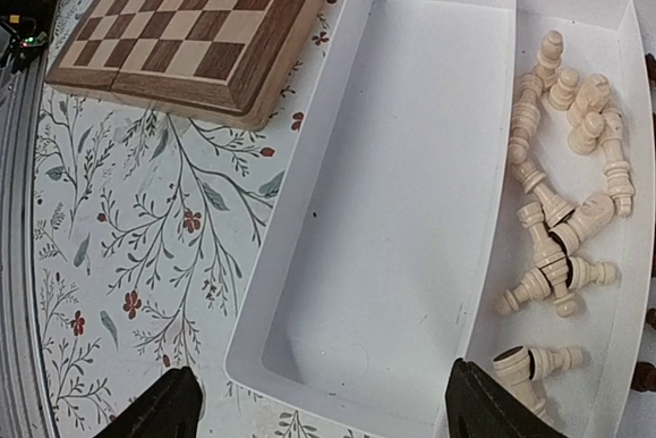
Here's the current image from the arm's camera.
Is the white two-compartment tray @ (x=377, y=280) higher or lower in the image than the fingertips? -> higher
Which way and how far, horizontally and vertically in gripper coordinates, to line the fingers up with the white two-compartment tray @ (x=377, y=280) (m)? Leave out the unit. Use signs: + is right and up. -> +0.031, -0.038
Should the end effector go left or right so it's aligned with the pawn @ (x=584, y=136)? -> right
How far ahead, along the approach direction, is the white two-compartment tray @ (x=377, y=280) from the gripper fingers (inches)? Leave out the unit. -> 3.7
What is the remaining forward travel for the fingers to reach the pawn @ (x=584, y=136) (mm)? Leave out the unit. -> 106
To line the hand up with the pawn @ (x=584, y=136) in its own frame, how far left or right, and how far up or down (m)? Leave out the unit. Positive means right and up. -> +0.144, +0.040
